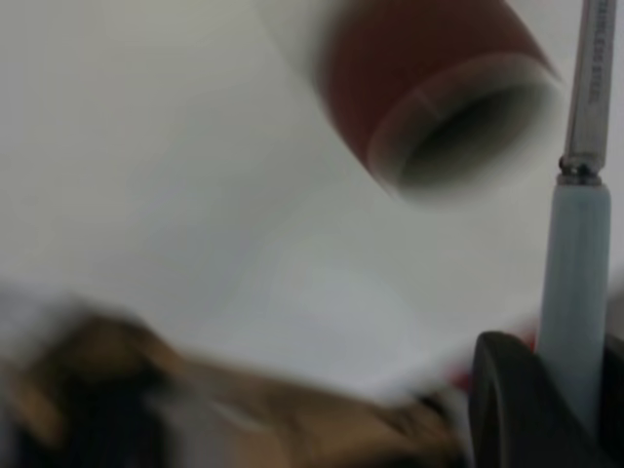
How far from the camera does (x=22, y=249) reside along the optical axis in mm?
355

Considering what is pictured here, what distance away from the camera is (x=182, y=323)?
476 millimetres

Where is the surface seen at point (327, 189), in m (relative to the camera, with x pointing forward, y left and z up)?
(0.408, -0.006, 0.035)

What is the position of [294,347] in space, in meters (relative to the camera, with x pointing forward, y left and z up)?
(0.573, 0.022, -0.103)

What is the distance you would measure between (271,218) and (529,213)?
0.793 feet

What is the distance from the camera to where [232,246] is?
0.42m

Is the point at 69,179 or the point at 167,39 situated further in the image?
the point at 69,179

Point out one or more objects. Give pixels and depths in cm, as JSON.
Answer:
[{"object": "white table", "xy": [146, 145], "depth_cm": 32.6}]

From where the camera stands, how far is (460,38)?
0.23 m

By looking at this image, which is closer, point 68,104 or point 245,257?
point 68,104

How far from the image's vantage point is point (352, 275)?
1.656 feet

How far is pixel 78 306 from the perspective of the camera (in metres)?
0.41

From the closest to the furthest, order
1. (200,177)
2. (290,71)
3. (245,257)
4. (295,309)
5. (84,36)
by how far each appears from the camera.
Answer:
1. (84,36)
2. (290,71)
3. (200,177)
4. (245,257)
5. (295,309)

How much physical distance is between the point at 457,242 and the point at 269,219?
0.19 m

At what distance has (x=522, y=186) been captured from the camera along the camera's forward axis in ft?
1.59

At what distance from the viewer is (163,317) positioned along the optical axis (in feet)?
1.51

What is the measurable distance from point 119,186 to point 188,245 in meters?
0.07

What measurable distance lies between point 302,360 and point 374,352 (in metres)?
0.09
